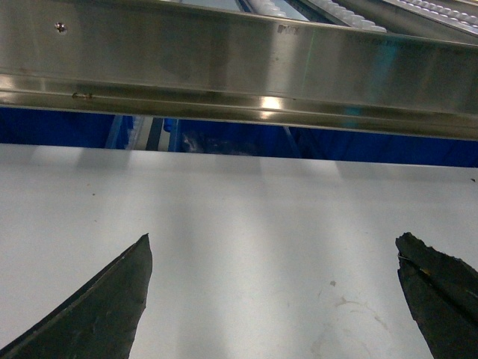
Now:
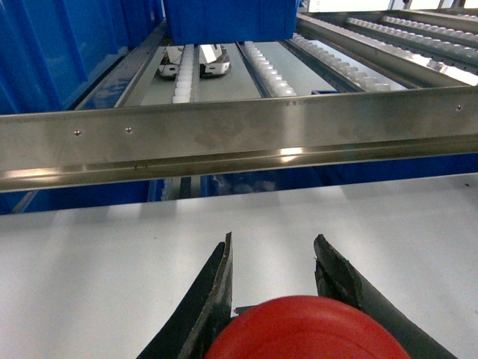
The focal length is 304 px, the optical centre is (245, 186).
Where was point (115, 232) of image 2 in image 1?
[40, 181]
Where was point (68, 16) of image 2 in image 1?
out of view
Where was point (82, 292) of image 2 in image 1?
out of view
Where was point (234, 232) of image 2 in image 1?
[200, 200]
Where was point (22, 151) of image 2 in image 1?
out of view
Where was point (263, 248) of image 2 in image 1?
[234, 224]
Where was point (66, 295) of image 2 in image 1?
out of view
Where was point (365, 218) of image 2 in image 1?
[361, 203]
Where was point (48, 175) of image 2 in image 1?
out of view
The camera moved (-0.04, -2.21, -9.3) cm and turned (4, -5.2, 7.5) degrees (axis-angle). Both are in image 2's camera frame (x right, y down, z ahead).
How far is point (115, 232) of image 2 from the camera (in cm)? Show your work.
Same point in image 1: (40, 181)
Lens distortion: small
Corrected for the turn = (40, 181) rotated by (-4, 5.2, -7.5) degrees = (79, 226)
Shift in x = 79 - 115 = -36 px
Pixels from centre = 79 - 245 = -166 px
Depth = (focal length * move right - pixels from centre * move ahead) / shift = (304 * (-0.04) - (-166) * (-9.3)) / (-36) = (-12.16 - 1543.8) / (-36) = -1555.96 / (-36) = 43.2 cm
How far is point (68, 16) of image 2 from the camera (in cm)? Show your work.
Same point in image 1: out of view, so can't triangulate
Depth by eye: about 38.0 cm
